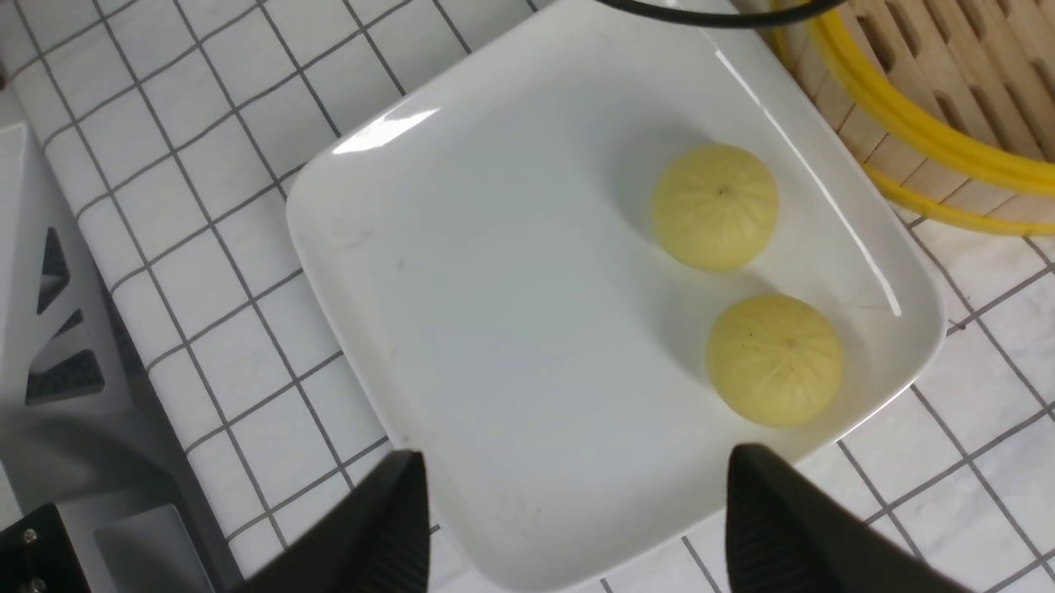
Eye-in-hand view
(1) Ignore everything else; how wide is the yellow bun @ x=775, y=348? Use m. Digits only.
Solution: 0.054
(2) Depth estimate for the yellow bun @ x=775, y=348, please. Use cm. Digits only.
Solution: 30.0
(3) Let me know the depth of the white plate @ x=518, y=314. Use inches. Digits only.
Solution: 14.3
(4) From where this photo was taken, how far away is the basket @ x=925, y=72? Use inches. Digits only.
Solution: 13.1
